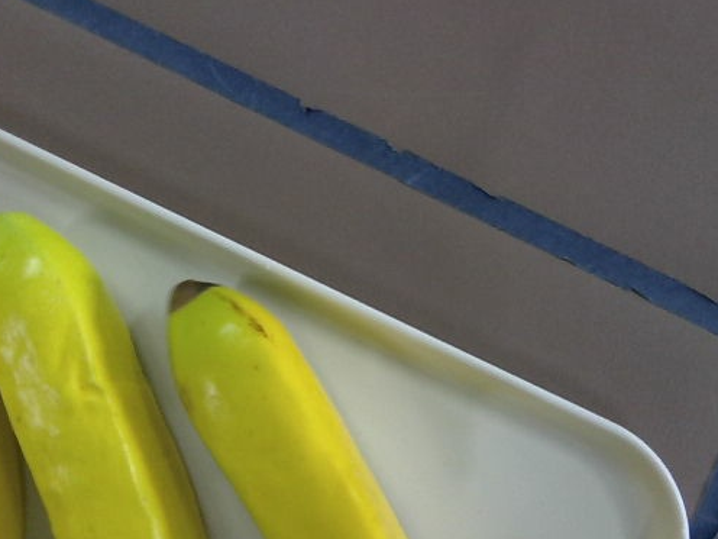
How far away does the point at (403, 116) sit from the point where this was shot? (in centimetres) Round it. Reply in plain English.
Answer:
The point at (403, 116) sits 22 cm from the camera.
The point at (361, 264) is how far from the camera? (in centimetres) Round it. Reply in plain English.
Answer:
The photo places the point at (361, 264) at a depth of 21 cm.
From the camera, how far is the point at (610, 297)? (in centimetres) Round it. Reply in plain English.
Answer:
Along the camera's viewing axis, the point at (610, 297) is 21 cm out.
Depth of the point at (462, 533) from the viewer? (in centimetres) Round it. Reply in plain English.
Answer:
From the viewpoint of this photo, the point at (462, 533) is 20 cm away.
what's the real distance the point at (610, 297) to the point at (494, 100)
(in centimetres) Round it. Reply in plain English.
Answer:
The distance separating the point at (610, 297) and the point at (494, 100) is roughly 7 cm.
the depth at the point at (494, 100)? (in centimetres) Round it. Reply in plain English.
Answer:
The scene depth at the point at (494, 100) is 21 cm.
